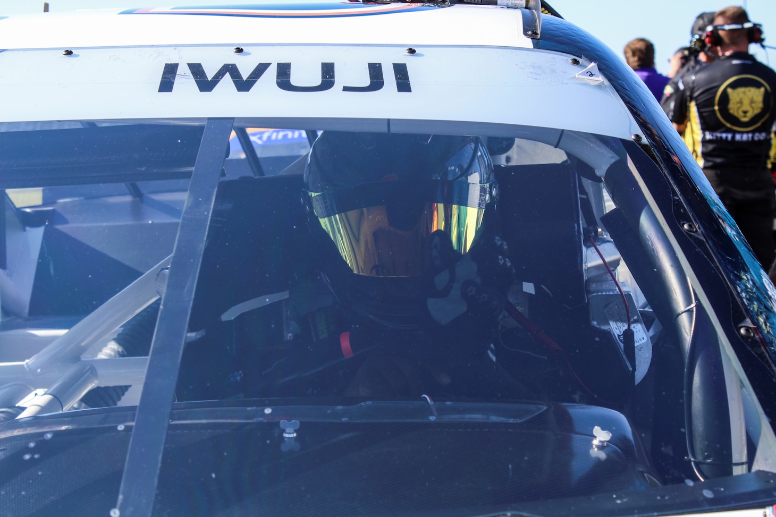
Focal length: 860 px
i need the depth for the black helmet at (393, 212) Answer: That's 119.0 centimetres.
i need the depth for the driver at (364, 280) Answer: That's 122.4 centimetres.
i need the depth for the point at (523, 69) Answer: That's 103.3 centimetres.
i need the depth for the mirrored visor at (401, 195) Answer: That's 118.9 centimetres.
